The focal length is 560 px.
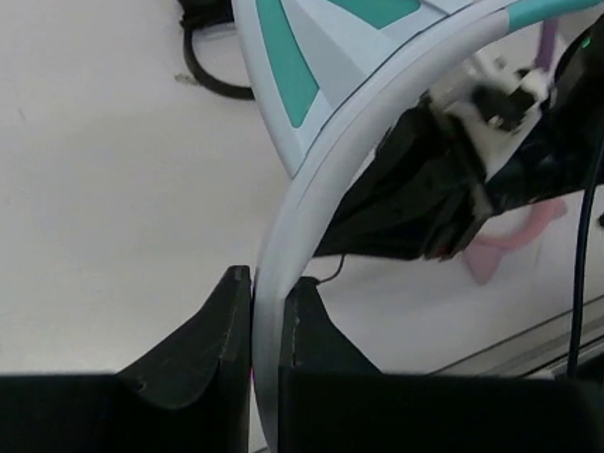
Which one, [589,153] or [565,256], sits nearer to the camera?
[589,153]

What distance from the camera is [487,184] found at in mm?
307

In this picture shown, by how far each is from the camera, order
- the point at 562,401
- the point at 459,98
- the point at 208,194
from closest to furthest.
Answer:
1. the point at 562,401
2. the point at 459,98
3. the point at 208,194

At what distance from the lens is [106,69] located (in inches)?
23.01

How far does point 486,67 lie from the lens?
0.254 m

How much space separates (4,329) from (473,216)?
0.397m

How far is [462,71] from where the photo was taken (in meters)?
0.263

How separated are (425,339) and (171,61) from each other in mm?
407

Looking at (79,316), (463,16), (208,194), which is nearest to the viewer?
(463,16)

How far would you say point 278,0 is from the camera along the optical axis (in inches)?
4.47

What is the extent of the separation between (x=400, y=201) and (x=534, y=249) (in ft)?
1.300

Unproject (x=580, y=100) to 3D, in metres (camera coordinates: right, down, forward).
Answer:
(0.146, -0.066, 0.289)

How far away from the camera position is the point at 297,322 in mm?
105

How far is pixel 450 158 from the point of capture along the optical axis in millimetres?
299

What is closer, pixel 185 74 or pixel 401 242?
pixel 401 242

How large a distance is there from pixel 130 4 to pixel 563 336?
2.020 feet

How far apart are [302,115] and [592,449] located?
9.4 centimetres

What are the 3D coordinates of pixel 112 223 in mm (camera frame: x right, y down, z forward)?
(-182, -3, 529)

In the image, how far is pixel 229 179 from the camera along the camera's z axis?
1.899ft

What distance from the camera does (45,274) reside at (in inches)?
19.58

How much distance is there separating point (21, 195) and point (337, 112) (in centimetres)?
48.2

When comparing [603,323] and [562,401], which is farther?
[603,323]

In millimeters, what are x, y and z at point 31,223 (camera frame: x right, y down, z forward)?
(-251, -3, 509)
